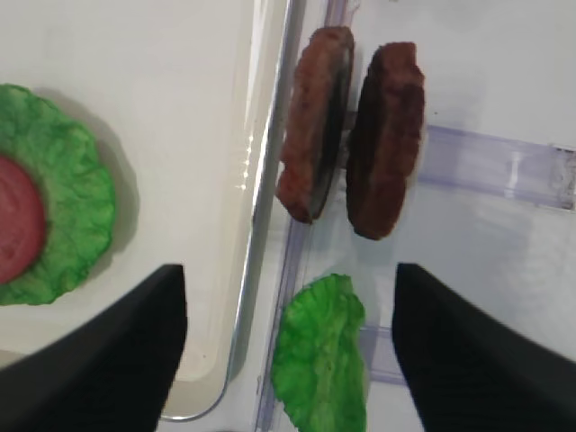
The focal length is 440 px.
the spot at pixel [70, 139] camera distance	24 centimeters
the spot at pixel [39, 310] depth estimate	27 centimeters
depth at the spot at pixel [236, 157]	26 centimeters
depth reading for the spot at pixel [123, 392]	8 centimeters
